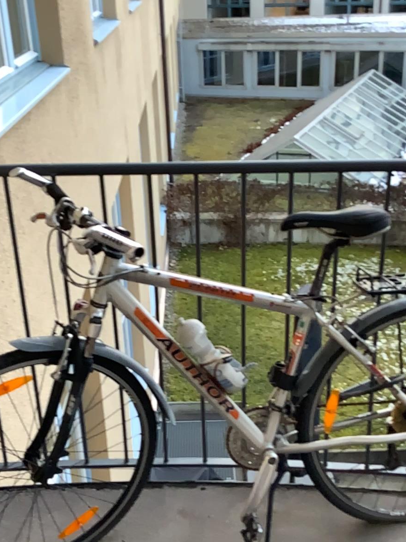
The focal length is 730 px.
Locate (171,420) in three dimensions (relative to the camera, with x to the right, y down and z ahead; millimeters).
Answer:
(-102, 489, 2387)

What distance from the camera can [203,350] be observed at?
1.92 meters

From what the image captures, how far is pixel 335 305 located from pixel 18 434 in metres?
1.26

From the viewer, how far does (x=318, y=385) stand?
1987 mm

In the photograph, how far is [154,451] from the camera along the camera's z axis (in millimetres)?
2282

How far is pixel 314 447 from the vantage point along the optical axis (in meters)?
2.09

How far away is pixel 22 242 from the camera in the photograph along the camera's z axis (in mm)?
3265

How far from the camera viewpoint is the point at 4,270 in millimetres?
2827

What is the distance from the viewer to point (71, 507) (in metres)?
2.19

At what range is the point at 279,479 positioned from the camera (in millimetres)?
2223

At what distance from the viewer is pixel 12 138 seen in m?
3.47

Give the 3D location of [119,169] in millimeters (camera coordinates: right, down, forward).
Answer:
(-211, -257, 1874)

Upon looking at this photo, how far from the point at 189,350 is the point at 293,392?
1.04 feet

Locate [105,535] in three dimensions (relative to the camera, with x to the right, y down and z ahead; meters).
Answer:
(-0.28, 0.75, 2.07)
